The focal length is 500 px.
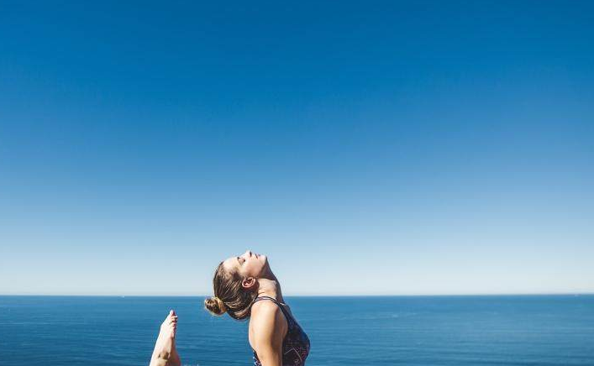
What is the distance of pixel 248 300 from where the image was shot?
3816 mm

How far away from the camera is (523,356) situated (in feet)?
200

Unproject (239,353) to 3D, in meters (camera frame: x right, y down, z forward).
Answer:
(-7.00, 20.06, 59.45)

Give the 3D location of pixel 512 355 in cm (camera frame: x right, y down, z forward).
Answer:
(2417, 1977, 6153)

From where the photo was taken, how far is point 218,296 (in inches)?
151

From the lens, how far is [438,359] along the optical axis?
57.6 meters

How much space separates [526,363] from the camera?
55058mm

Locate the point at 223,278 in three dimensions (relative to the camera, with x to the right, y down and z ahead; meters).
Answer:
(-0.57, 0.73, 3.77)

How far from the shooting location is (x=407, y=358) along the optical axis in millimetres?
58607

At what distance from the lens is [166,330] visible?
377cm

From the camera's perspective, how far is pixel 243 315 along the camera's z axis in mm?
3863

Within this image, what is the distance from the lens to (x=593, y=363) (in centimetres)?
5435
